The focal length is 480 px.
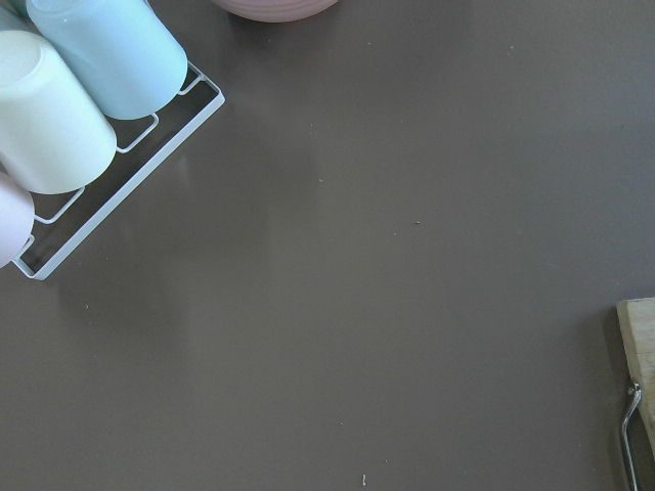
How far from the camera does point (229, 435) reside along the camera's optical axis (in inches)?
14.78

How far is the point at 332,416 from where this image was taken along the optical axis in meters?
0.37

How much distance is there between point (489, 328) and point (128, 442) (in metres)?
0.30

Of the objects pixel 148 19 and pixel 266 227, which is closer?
pixel 148 19

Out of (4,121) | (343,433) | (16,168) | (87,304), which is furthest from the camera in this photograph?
(87,304)

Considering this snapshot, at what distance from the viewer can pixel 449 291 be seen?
0.39 m

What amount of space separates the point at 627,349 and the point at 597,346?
0.02 metres

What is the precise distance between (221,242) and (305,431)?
169 mm

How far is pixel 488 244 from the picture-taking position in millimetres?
395

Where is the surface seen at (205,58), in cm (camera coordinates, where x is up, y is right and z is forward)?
(17.6, -11.4, 44.3)

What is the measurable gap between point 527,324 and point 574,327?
3.7cm

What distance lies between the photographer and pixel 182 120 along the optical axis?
0.43m

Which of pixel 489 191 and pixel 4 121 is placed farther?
pixel 489 191

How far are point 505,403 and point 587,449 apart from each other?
0.226 ft

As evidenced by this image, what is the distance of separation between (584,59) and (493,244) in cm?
19.2

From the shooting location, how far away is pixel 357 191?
1.345 feet

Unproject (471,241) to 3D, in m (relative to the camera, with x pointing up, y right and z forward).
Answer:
(0.005, 0.119, 0.397)

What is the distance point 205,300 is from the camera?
39.8 centimetres

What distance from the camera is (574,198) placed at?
400mm

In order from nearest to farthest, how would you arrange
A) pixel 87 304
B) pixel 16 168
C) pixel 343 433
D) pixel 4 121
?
pixel 4 121
pixel 16 168
pixel 343 433
pixel 87 304

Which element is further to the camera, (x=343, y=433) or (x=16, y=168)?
(x=343, y=433)

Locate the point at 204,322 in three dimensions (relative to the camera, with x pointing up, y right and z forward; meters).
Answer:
(-0.062, -0.102, 0.394)

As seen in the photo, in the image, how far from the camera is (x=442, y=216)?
40.2cm
